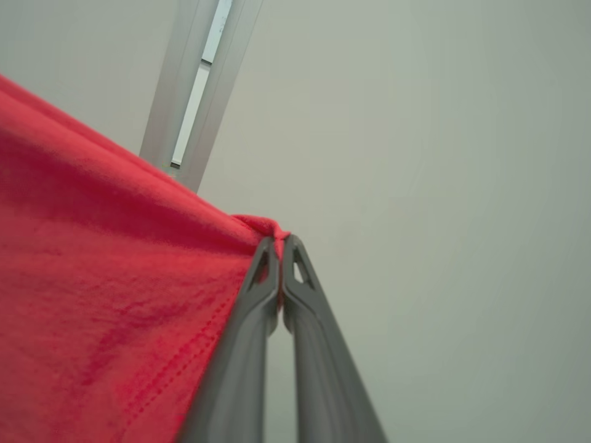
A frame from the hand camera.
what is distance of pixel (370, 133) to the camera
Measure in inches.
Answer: 15.9 inches
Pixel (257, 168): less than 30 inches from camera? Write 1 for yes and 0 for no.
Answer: 1
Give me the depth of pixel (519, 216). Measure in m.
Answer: 0.468 metres
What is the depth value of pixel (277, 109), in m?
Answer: 0.379 metres
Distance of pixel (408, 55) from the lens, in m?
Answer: 0.378 metres
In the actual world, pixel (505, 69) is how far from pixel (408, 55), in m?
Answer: 0.130 metres
